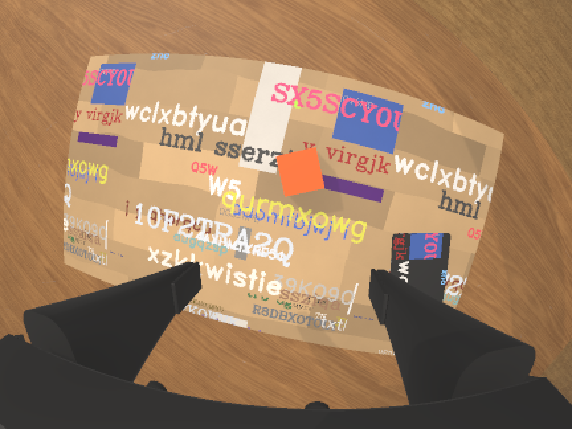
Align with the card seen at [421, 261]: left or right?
right
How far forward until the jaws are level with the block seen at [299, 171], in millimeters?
about 59 millimeters
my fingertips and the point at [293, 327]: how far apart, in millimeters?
about 112 millimeters
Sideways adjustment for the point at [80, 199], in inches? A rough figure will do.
left by 9 inches
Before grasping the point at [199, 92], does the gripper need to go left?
yes
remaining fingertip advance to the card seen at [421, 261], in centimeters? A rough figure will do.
about 8 centimeters
